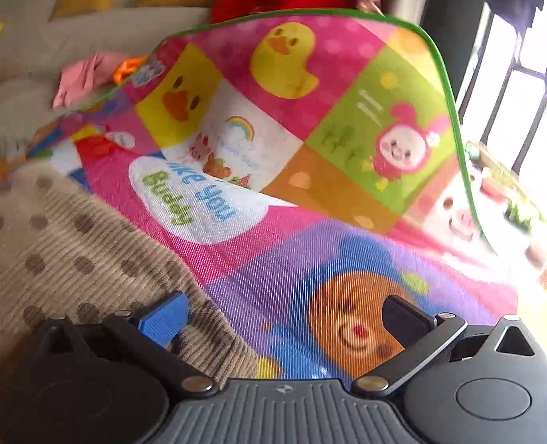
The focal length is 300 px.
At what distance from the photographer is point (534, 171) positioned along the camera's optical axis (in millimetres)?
1692

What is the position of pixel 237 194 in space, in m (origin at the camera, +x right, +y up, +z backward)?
(-0.032, 0.024, -0.257)

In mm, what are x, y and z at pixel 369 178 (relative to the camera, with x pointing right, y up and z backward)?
(147, 67, -436)

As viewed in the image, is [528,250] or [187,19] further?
[528,250]

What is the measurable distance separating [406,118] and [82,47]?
1.28 m

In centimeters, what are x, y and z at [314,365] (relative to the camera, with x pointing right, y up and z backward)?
(2.3, -8.1, -15.3)

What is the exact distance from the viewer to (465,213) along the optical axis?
407 millimetres

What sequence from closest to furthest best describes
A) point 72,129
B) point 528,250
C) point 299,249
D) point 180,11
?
point 299,249 → point 72,129 → point 180,11 → point 528,250

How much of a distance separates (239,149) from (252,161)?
29 mm

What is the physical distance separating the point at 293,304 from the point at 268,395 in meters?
0.13

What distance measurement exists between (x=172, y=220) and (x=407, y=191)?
0.35 meters

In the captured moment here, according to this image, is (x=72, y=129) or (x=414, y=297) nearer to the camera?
(x=414, y=297)

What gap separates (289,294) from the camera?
7.40 inches

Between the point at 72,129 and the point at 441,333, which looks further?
the point at 72,129

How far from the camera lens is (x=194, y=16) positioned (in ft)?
2.84

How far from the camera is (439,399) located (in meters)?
0.05

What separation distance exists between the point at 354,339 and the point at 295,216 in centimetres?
11.5

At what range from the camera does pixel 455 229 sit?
1.312ft

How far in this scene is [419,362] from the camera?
0.210 ft

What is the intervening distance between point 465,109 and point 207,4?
10.126 feet

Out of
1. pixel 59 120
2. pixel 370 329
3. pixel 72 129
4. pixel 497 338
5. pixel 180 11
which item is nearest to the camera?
pixel 497 338

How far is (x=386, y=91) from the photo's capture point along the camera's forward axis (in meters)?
0.36

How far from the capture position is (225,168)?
0.48m
